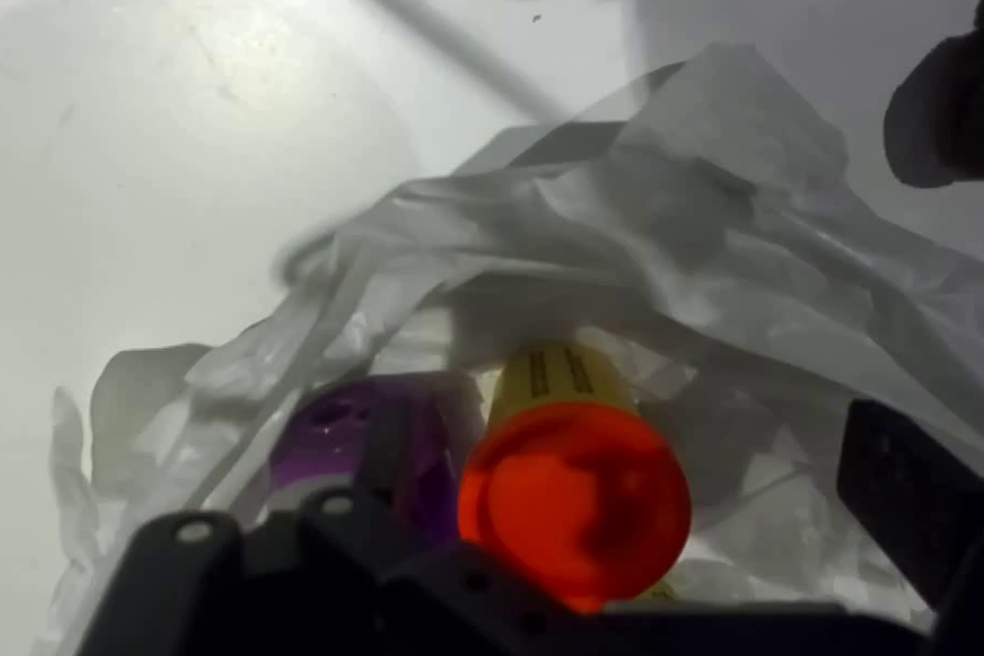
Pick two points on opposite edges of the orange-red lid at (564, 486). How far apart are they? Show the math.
Physical size ≈ 5.0 cm
Edges: (487, 437), (677, 558)
Size in pixels = √((677 − 487)² + (558 − 437)²) = 225 px
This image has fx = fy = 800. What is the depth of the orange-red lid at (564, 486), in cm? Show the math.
Distance from the camera = focal length × physical size ÷ size in pixels = 800 × 5.0 ÷ 225 = 17.8 cm
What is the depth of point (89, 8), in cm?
19.2
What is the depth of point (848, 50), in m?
0.19
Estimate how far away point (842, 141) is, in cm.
19.6
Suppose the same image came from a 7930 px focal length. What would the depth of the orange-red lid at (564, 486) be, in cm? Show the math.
Distance from the camera = focal length × physical size ÷ size in pixels = 7930 × 5.0 ÷ 225 = 176.2 cm
